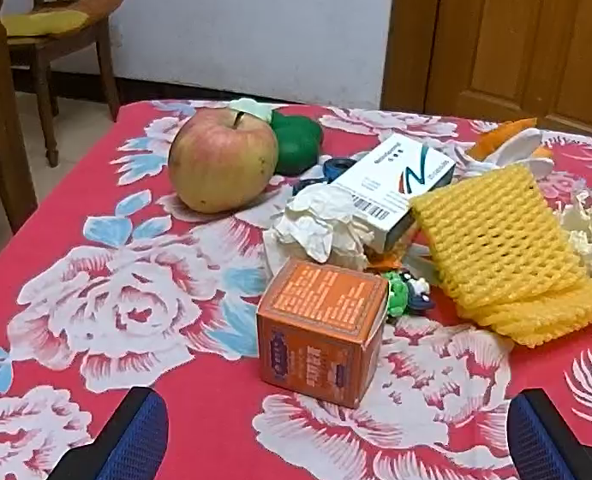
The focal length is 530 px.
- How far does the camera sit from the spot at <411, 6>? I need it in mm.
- 1492 millimeters
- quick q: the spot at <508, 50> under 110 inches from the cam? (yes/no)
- Yes
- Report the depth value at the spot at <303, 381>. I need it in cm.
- 23 centimeters
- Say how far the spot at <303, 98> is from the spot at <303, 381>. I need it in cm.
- 164 centimeters
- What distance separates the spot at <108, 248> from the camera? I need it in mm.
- 331 millimeters
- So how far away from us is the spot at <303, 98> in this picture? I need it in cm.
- 177 centimeters
